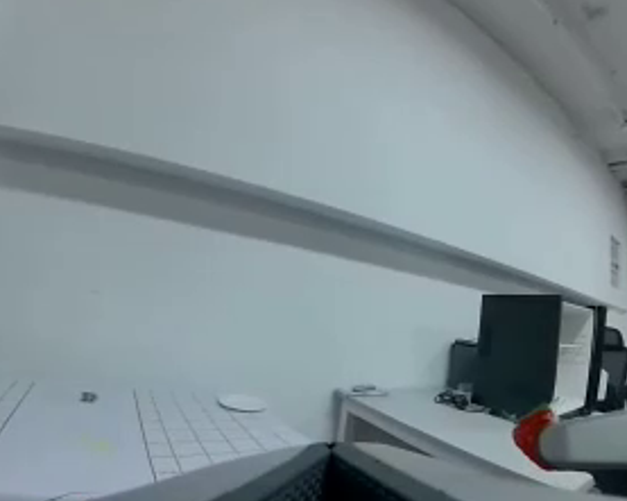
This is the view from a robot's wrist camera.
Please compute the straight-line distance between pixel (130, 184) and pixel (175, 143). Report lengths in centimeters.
22.6cm
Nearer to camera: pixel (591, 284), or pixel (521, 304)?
pixel (521, 304)
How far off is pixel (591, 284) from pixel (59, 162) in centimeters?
369.7cm
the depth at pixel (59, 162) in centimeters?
99.6cm
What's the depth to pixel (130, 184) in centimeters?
109.8cm
